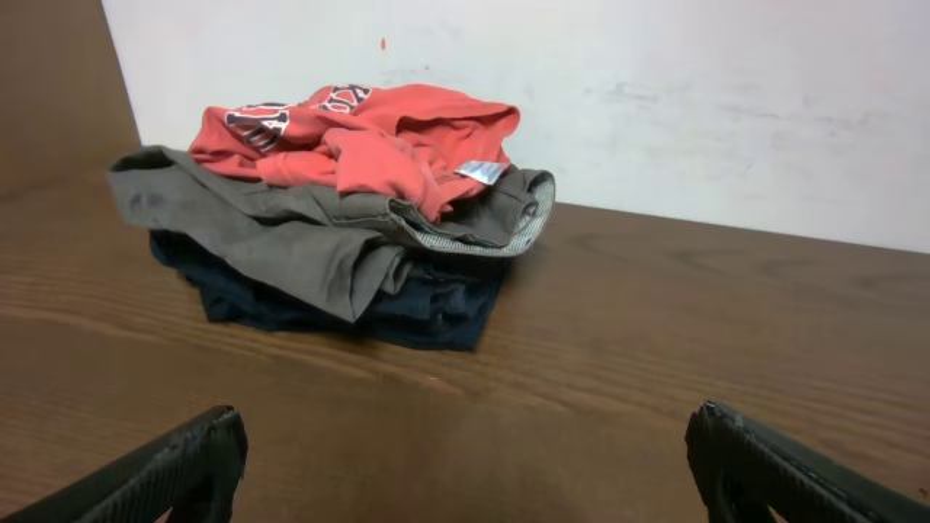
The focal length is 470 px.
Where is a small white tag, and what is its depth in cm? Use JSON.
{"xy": [483, 172], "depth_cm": 37.9}
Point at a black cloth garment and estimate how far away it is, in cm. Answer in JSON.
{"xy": [430, 317], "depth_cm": 32.5}
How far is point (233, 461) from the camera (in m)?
0.091
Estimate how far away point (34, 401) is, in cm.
28.3
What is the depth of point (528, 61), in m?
0.537
